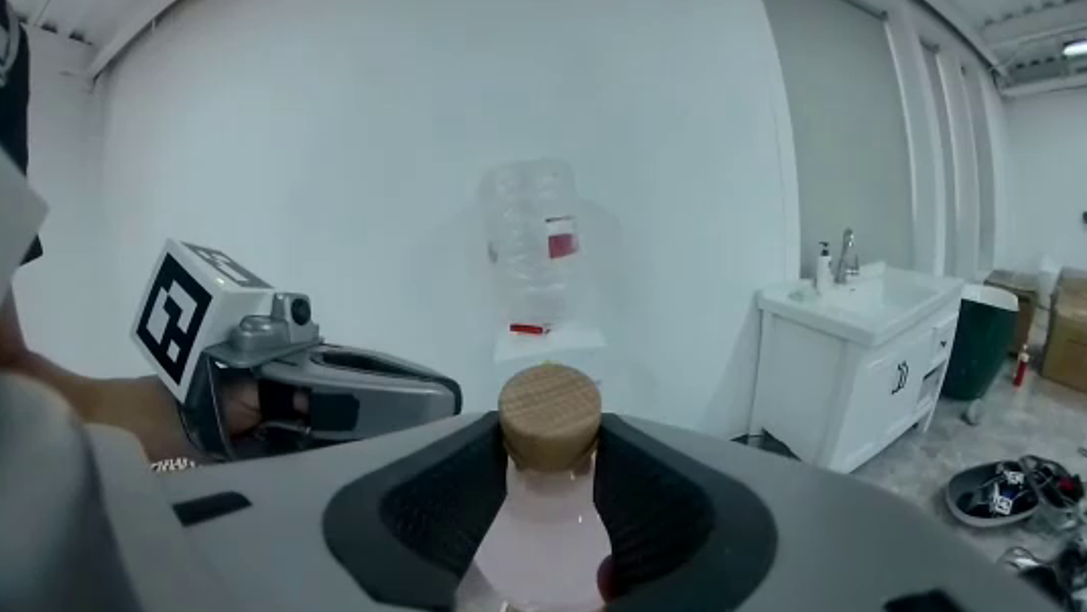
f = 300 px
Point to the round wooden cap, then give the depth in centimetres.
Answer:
(549, 413), 9.4 cm
